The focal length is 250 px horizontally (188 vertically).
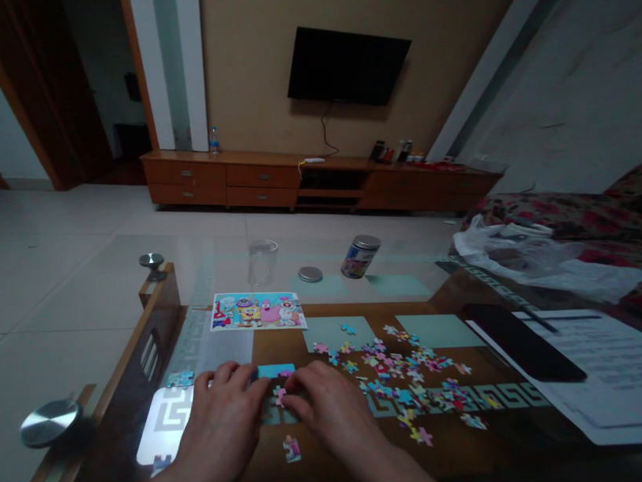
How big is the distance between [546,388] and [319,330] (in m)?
0.32

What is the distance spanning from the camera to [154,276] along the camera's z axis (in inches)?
21.05

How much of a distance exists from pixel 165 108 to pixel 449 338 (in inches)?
78.15

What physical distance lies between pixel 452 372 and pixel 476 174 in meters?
2.11

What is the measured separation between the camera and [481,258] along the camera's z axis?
72.2 cm

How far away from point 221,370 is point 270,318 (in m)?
0.15

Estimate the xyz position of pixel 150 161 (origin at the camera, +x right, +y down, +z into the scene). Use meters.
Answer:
(-0.949, -0.597, 1.229)

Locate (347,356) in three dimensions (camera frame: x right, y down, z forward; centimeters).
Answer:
(3.6, 22.7, 37.5)

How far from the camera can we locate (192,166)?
1.33 meters

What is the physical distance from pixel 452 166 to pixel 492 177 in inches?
13.36

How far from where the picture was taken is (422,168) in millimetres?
1965

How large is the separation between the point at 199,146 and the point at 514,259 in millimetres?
1794

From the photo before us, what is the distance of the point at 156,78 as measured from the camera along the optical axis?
1272mm

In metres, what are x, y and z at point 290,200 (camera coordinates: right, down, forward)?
(-0.217, -0.359, 1.672)

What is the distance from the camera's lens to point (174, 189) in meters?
1.38

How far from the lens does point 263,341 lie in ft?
2.26

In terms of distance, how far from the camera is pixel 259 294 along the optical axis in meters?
0.45

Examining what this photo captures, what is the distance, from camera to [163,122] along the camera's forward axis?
56.26 inches
